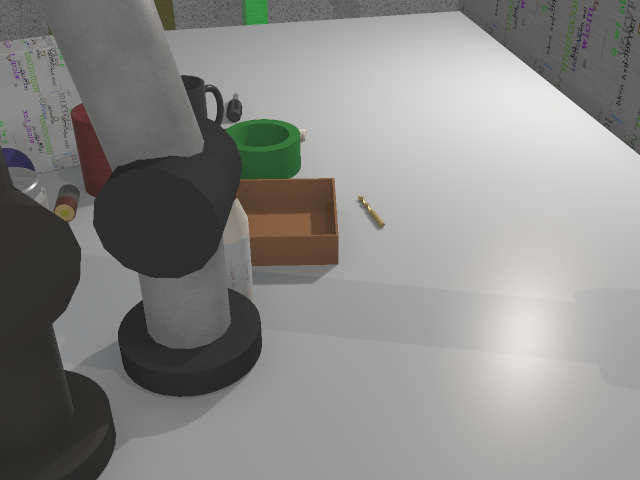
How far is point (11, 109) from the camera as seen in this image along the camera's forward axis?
3.232 feet

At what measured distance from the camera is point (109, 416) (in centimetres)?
61.2

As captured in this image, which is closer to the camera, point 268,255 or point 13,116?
point 268,255

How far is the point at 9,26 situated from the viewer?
3177 millimetres

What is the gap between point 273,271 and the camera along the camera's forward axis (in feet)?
2.752

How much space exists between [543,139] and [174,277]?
0.696m

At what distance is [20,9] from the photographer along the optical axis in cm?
314.0

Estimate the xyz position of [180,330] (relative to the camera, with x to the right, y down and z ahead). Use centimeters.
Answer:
(-12.2, 7.9, 66.6)

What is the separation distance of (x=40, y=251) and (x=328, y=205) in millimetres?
505

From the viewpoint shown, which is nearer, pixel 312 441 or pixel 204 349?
pixel 312 441

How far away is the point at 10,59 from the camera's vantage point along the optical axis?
95.5 cm

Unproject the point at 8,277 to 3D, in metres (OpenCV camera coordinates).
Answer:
(-0.196, 0.024, 0.481)

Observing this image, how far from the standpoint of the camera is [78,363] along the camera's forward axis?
71.4 cm

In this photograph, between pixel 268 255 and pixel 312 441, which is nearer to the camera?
pixel 312 441

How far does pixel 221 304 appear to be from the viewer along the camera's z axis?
0.676m

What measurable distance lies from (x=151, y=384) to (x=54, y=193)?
425mm

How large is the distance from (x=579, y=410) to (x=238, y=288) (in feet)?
1.118
